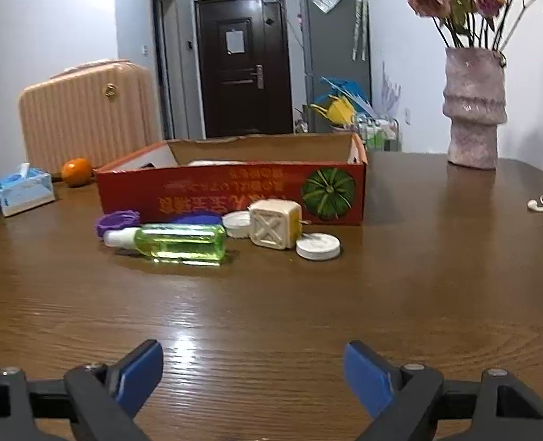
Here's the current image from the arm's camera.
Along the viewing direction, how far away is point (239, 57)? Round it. 182 inches
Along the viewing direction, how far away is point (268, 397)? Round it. 8 inches
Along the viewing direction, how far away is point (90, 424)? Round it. 2 inches
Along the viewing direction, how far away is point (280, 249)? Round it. 15 inches
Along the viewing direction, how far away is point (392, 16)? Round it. 81 inches
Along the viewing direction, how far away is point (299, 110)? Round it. 190 inches
